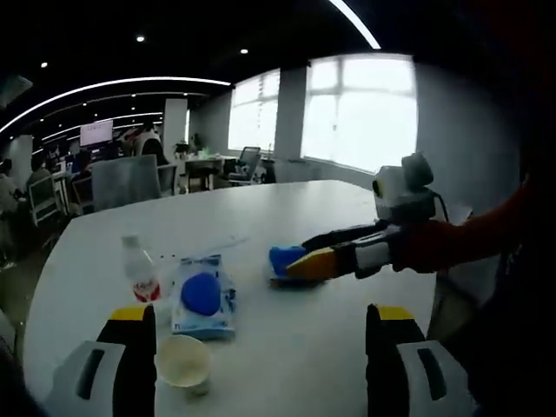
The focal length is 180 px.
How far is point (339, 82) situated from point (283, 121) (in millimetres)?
1217

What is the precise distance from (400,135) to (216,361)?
90.85 inches

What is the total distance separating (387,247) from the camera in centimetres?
14.6

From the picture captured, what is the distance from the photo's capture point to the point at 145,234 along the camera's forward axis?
538 mm

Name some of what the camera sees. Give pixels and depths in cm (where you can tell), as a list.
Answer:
- white table [304, 217]: 75.1 cm
- blue tissue packet [283, 259]: 41.0 cm
- small clear water bottle [139, 270]
- flat wet-wipe pack [203, 296]: 32.5 cm
- paper cup [183, 360]: 16.1 cm

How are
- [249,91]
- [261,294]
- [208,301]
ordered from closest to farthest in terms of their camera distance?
[208,301]
[261,294]
[249,91]

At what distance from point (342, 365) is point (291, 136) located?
3.080 metres

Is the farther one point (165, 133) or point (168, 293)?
point (165, 133)

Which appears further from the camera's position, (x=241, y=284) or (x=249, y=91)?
(x=249, y=91)

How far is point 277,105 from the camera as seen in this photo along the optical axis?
2845 mm

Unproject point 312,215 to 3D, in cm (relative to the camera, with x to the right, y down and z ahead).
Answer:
(18.1, -2.5, 77.8)

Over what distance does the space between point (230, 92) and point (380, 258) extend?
5.303 metres

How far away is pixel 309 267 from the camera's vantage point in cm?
14.8

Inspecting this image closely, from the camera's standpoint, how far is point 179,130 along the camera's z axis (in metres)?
4.450

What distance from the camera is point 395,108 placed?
1.426 m

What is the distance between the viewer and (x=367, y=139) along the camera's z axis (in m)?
1.875

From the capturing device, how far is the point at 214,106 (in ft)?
15.527

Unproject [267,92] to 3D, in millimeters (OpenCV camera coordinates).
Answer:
(-54, -2589, 3088)
